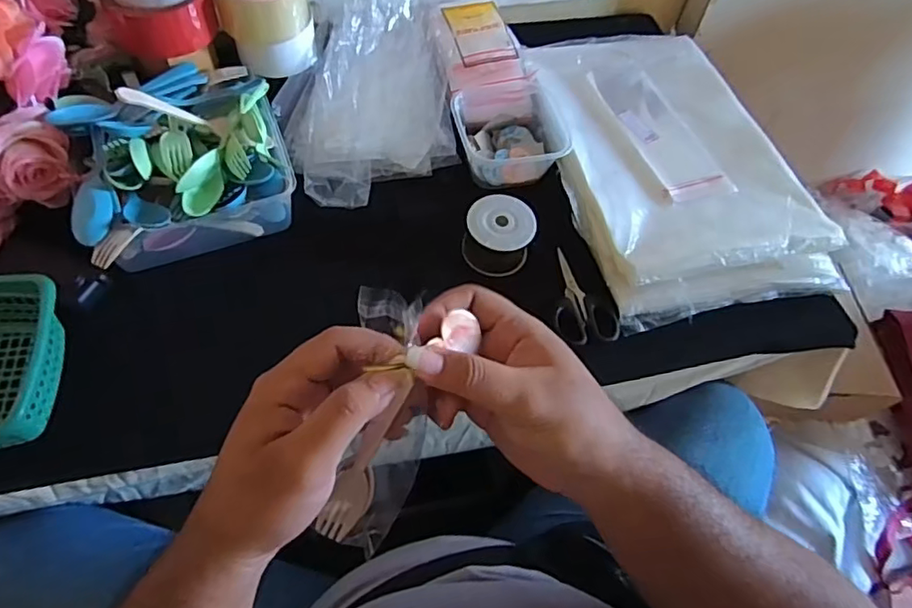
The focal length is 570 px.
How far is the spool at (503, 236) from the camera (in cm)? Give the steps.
Edges: (497, 193), (497, 278)
Physical span ≈ 8.5 cm
Apparent span = 278 - 193 = 85 px
Depth = focal length * physical span / apparent span = 570 * 8.5 / 85 = 57.0 cm
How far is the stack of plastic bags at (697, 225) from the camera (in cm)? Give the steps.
Edges: (649, 36), (725, 307)
Physical span ≈ 31.9 cm
Apparent span = sqrt((725 - 649)^2 + (307 - 36)^2) = 281 px
Depth = focal length * physical span / apparent span = 570 * 31.9 / 281 = 64.7 cm
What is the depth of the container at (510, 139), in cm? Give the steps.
Edges: (494, 84), (528, 184)
Physical span ≈ 12.0 cm
Apparent span = sqrt((528 - 494)^2 + (184 - 84)^2) = 106 px
Depth = focal length * physical span / apparent span = 570 * 12.0 / 106 = 64.5 cm
